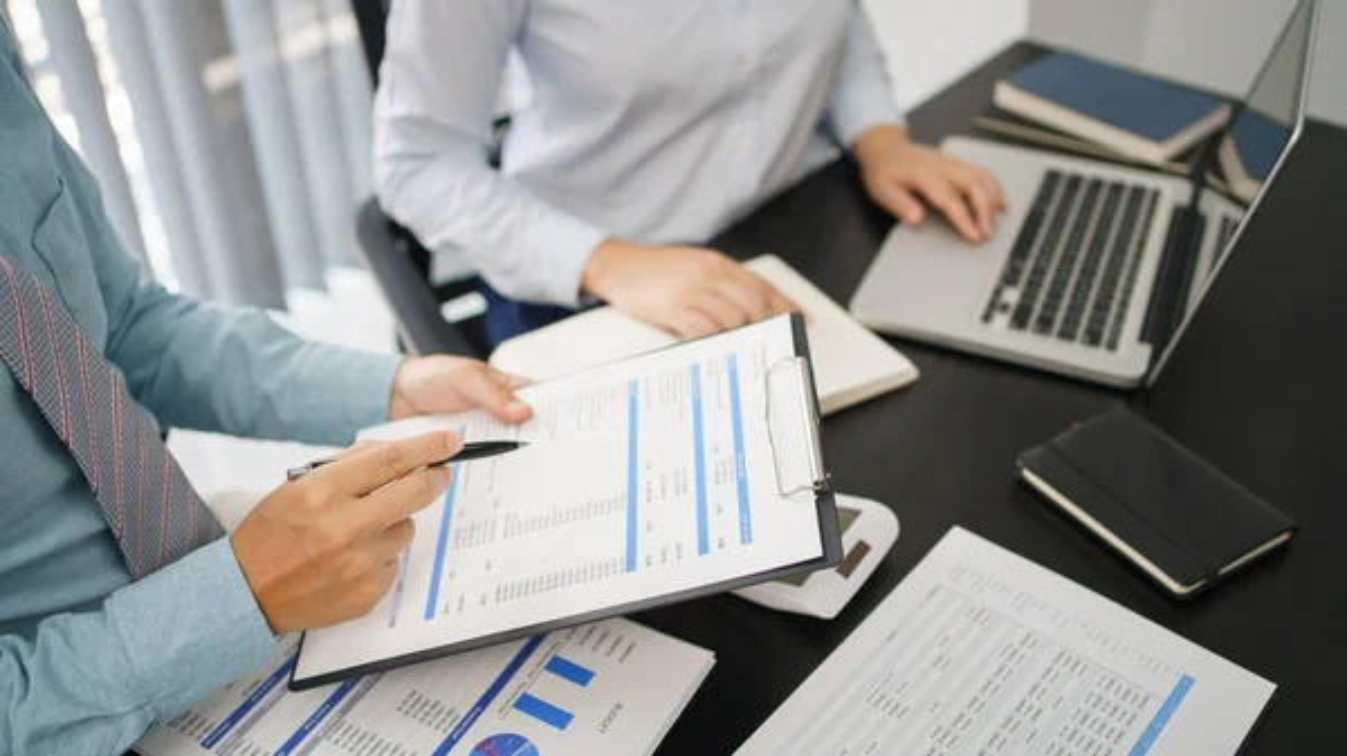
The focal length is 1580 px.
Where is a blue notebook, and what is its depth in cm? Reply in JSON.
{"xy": [1112, 106], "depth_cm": 121.0}
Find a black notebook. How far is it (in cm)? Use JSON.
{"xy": [1155, 501], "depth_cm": 84.9}
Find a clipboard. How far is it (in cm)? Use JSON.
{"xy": [789, 481], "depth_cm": 74.1}
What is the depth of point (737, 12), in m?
1.134
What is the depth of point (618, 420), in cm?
82.4
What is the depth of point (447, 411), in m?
0.896
